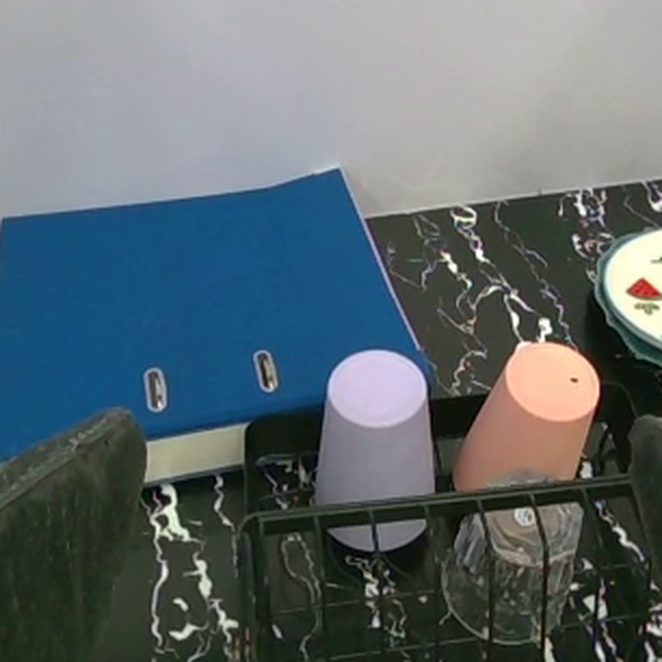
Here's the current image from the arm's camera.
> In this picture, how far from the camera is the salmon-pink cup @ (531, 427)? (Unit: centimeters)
Estimated at 51.7 cm.
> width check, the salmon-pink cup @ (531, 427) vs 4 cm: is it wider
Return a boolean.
True
